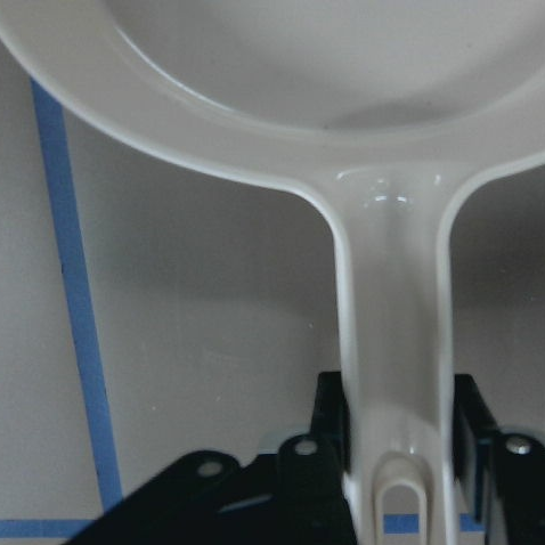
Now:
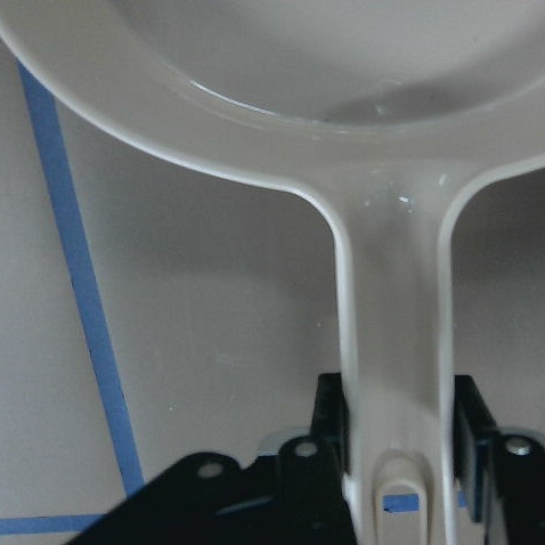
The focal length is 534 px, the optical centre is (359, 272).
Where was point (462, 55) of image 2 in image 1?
[465, 56]
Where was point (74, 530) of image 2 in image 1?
[45, 536]
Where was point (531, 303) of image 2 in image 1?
[530, 314]
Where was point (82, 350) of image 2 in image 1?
[67, 342]
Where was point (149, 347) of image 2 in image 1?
[136, 341]
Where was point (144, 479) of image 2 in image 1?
[122, 482]
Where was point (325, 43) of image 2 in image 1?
[330, 39]
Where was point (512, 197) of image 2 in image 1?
[512, 203]
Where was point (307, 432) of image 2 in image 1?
on the gripper
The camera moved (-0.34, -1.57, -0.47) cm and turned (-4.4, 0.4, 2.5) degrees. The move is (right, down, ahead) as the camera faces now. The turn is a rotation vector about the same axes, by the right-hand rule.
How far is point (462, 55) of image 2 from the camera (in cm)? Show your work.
Match in image 1: (465, 56)
Lens distortion: small
Corrected for the turn = (465, 56) rotated by (4.4, -0.4, -2.5) degrees = (454, 2)
Shift in y = 2 - 55 = -53 px
Pixels from centre = 2 - 272 = -270 px
Depth = (focal length * move down - pixels from centre * move ahead) / shift = (534 * (-1.57) - (-270) * (-0.47)) / (-53) = (-838.38 - 126.9) / (-53) = -965.28 / (-53) = 18.2 cm
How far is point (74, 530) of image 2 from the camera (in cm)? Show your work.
Match in image 1: (45, 536)
Lens distortion: small
Corrected for the turn = (45, 536) rotated by (4.4, -0.4, -2.5) degrees = (62, 501)
Shift in y = 501 - 530 = -29 px
Pixels from centre = 501 - 272 = 229 px
Depth = (focal length * move down - pixels from centre * move ahead) / shift = (534 * (-1.57) - 229 * (-0.47)) / (-29) = (-838.38 - (-107.63)) / (-29) = -730.75 / (-29) = 25.2 cm
